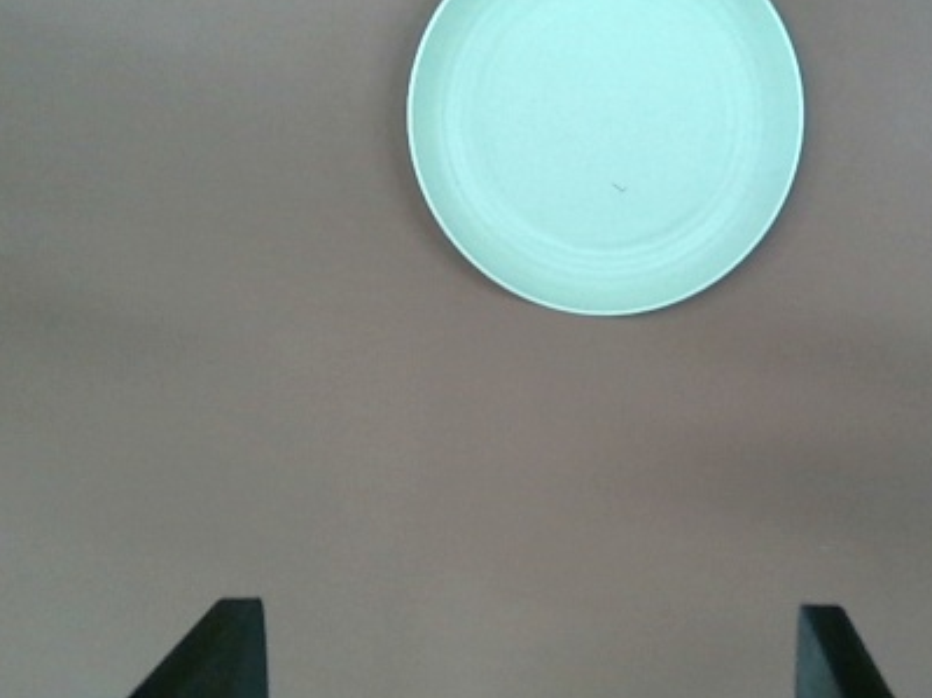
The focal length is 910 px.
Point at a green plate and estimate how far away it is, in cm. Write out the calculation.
Pixel: (606, 113)
Edge pixels: (407, 115), (802, 115)
Size in pixels = 802 − 407 = 395 px
True size ≈ 22.5 cm
Distance = focal length × true size ÷ size in pixels = 910 × 22.5 ÷ 395 = 51.8 cm
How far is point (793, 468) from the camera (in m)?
0.581
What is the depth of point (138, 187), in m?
0.539
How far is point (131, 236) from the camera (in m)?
0.545
